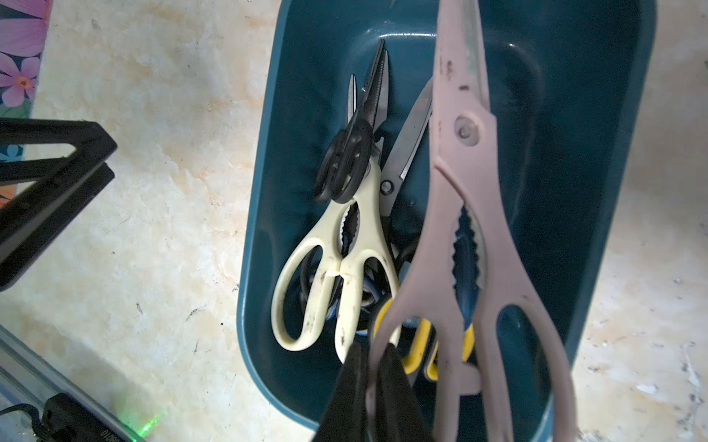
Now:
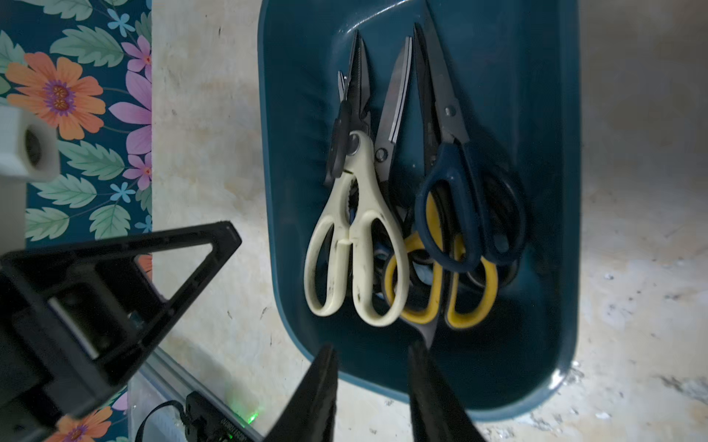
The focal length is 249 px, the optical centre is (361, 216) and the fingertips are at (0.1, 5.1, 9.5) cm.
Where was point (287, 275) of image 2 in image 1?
[254, 292]
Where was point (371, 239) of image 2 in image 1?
[362, 278]
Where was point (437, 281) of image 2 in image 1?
[423, 334]
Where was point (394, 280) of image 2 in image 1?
[382, 328]
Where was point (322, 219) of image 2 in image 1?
[308, 240]
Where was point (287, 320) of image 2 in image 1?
[246, 342]
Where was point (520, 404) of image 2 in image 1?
out of view
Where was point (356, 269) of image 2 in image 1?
[343, 309]
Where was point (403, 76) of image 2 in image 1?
[425, 113]
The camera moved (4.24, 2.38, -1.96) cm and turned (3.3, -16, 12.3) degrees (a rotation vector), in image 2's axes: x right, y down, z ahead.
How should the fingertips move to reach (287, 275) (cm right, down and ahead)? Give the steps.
Same point in image 1: (254, 292)
Lens distortion: small
Corrected for the turn = (254, 292) rotated by (-3.3, 16, -12.3) degrees = (346, 315)
Parallax in x = 346 - 287 = 59 px
Pixels from centre = 346 - 361 = -15 px
Depth = (focal length * move right - pixels from centre * move ahead) / parallax = (249 * 4.24 - (-15) * (-1.96)) / 59 = (1055.76 - 29.4) / 59 = 1026.36 / 59 = 17.4 cm
Right of the camera ~ -5.2 cm
Down from the camera ~ 3.9 cm
Offset = (right, down, depth) - fingertips = (-5.2, 3.9, 17.4) - (0.1, 5.1, 9.5) = (-5.3, -1.2, 7.9) cm
Between the fingers? no
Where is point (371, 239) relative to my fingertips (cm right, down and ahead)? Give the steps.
Same point in image 1: (362, 278)
Lens distortion: small
Corrected for the turn = (362, 278) rotated by (-3.3, 16, -12.3) degrees = (450, 287)
Parallax in x = 450 - 371 = 79 px
Pixels from centre = 450 - 361 = 89 px
Depth = (focal length * move right - pixels from centre * move ahead) / parallax = (249 * 4.24 - 89 * (-1.96)) / 79 = (1055.76 - (-174.44)) / 79 = 1230.2 / 79 = 15.6 cm
Right of the camera = (x - centre x) * depth / focal length = (371 - 361) * 15.6 / 249 = 0.6 cm
Down from the camera = (y - centre y) * depth / focal length = (239 - 216) * 15.6 / 249 = 1.4 cm
Offset = (right, down, depth) - fingertips = (0.6, 1.4, 15.6) - (0.1, 5.1, 9.5) = (0.5, -3.7, 6.1) cm
Between the fingers? no
